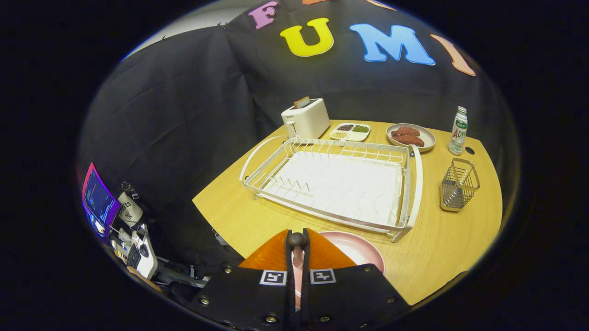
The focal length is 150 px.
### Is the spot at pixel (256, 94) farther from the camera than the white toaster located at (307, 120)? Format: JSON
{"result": true}

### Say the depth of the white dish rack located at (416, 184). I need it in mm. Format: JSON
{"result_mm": 173}

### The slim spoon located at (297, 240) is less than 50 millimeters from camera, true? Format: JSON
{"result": false}

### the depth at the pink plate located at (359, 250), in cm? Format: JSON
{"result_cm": 21.4}

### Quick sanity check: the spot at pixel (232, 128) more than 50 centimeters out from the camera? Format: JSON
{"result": true}

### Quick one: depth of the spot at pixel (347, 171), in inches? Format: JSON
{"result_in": 15.7}

